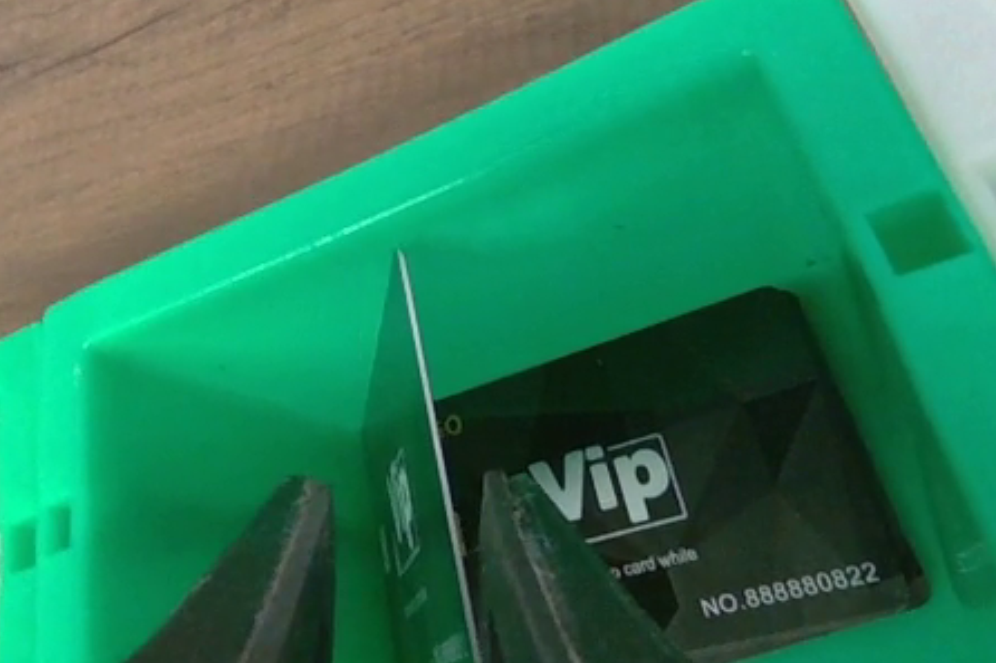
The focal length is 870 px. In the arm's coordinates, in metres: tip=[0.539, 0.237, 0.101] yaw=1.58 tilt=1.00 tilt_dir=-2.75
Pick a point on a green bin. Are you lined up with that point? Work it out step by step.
Green bin: pixel (619, 161)
Going straight down, the gripper lands at: (628, 574)
Gap right in the picture ≈ 0.025 m
Gap up in the picture ≈ 0.045 m
Picture right, in the arm's axes = (cos(yaw), sin(yaw)) = (cos(1.58), sin(1.58)) = (-0.009, 1.000)
Picture up, in the arm's axes = (-sin(yaw), cos(yaw)) = (-1.000, -0.009)
Move = gap right · picture right + gap up · picture up = 0.025 · (-0.009, 1.000) + 0.045 · (-1.000, -0.009) = (-0.045, 0.025) m
Target = tip + move = (0.539, 0.237) + (-0.045, 0.025) = (0.494, 0.262) m
Length of the move = √((-0.045)² + 0.025²) = 0.051 m
Lined up (within 0.02 m)? 0.051 ≥ 0.02, so no
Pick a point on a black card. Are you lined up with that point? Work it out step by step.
Black card: pixel (686, 507)
Going straight down, the gripper lands at: (628, 574)
Gap right in the picture ≈ 0.013 m
Gap up in the picture ≈ 0.010 m
Picture right, in the arm's axes = (cos(yaw), sin(yaw)) = (cos(1.58), sin(1.58)) = (-0.009, 1.000)
Picture up, in the arm's axes = (-sin(yaw), cos(yaw)) = (-1.000, -0.009)
Move = gap right · picture right + gap up · picture up = 0.013 · (-0.009, 1.000) + 0.010 · (-1.000, -0.009) = (-0.010, 0.013) m
Target = tip + move = (0.539, 0.237) + (-0.010, 0.013) = (0.529, 0.250) m
Length of the move = √((-0.010)² + 0.013²) = 0.016 m
Lined up (within 0.02 m)? 0.016 < 0.02, so yes
